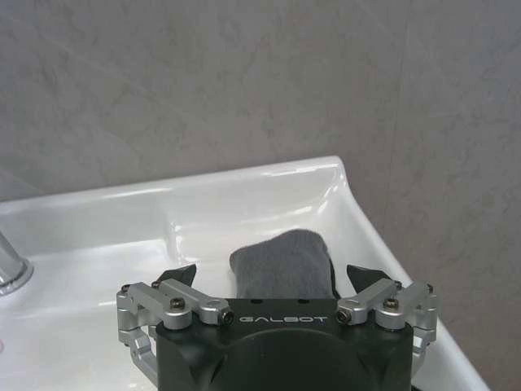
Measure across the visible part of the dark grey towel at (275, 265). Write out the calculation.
Actual size ≈ 9.0 cm
Endpoints: (231, 267), (331, 263)
Size in pixels = √((331 - 231)² + (267 - 263)²) = 100 px
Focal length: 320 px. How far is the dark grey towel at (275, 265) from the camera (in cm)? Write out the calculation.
Distance from the camera = focal length · actual size / size in pixels = 320 · 9.0 / 100 = 28.8 cm
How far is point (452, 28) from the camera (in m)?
0.336
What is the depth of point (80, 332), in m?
0.317
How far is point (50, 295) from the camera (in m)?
0.332
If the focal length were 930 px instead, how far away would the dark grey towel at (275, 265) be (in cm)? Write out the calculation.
Distance from the camera = focal length · actual size / size in pixels = 930 · 9.0 / 100 = 83.7 cm
